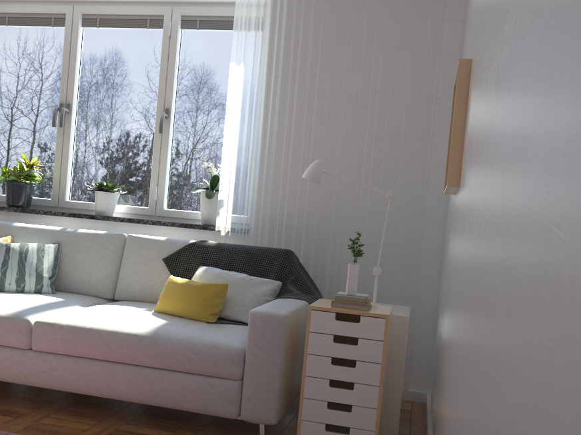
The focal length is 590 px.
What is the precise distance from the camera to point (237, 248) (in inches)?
135

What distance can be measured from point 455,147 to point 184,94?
231 cm

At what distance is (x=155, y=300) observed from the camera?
3.44 metres

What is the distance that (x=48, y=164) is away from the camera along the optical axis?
172 inches

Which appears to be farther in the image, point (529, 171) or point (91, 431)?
point (91, 431)

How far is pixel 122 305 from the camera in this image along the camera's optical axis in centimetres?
322

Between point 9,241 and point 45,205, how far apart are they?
71cm

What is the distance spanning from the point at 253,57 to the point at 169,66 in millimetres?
739

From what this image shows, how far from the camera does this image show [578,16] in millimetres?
575

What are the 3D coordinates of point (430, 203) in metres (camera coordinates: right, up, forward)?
(0.83, 0.08, 3.52)

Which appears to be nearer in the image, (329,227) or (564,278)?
(564,278)

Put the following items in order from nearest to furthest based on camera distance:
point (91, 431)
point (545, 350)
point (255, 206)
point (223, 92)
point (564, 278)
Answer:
1. point (564, 278)
2. point (545, 350)
3. point (91, 431)
4. point (255, 206)
5. point (223, 92)

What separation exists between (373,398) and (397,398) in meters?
0.39

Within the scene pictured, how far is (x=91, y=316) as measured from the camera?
2.88 m

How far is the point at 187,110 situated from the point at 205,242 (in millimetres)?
1118

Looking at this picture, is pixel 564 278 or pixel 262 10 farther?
pixel 262 10

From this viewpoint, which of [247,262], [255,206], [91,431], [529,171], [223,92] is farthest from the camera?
[223,92]

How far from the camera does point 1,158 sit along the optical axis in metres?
4.46

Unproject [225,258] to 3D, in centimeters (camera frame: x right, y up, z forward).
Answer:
(-38, -23, 340)

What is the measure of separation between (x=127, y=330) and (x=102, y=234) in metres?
1.08

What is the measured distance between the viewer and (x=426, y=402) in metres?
3.36

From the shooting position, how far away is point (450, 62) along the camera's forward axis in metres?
3.52

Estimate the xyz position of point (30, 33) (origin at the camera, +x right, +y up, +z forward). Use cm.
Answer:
(-191, 135, 444)
